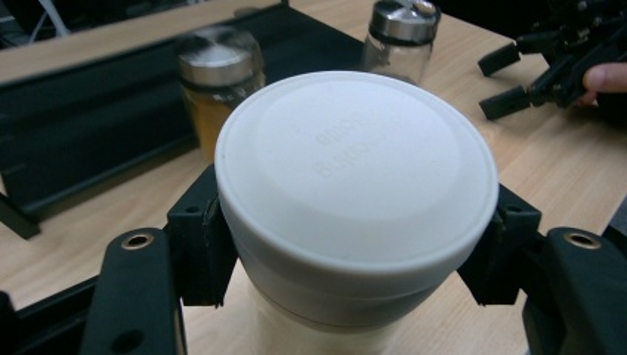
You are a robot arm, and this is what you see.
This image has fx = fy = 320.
Check whether the white jar near (x=355, y=200) lies at a greater depth than pixel (x=470, y=71). (Y/N) Answer: N
Tell me how far into the scene pixel (x=48, y=33) sits, measured from the camera. Answer: approximately 75 in
Which one is farther, camera-wise: pixel (x=587, y=71) or pixel (x=513, y=312)? Answer: pixel (x=587, y=71)
How much farther from the viewer is pixel (x=76, y=241) than pixel (x=261, y=135)? Answer: approximately 6 in
I'd like to know the distance between the white jar near (x=355, y=200) and pixel (x=48, y=33). Answer: approximately 102 in
